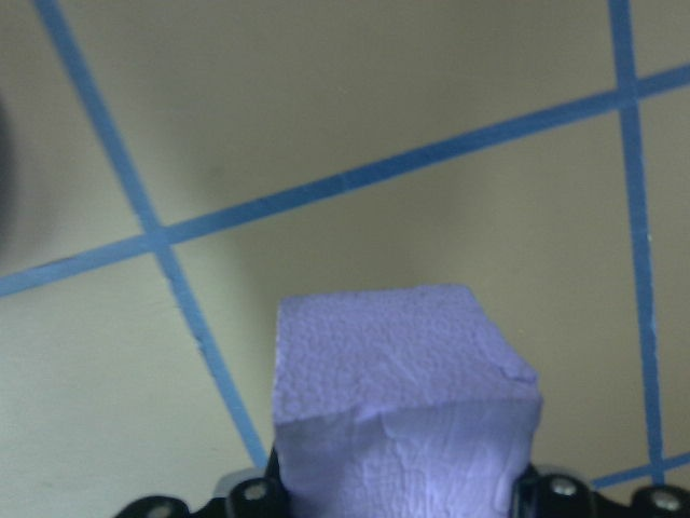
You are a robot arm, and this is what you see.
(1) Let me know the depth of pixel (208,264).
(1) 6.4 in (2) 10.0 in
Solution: (2) 10.0 in
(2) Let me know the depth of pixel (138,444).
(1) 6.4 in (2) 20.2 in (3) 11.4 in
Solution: (3) 11.4 in
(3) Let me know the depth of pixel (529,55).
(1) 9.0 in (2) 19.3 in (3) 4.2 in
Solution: (1) 9.0 in
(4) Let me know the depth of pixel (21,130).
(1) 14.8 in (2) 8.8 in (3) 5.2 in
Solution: (2) 8.8 in
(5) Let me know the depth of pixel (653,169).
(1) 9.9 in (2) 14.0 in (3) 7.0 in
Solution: (1) 9.9 in
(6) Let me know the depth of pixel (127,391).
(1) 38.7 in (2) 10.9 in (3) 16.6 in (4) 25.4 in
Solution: (2) 10.9 in
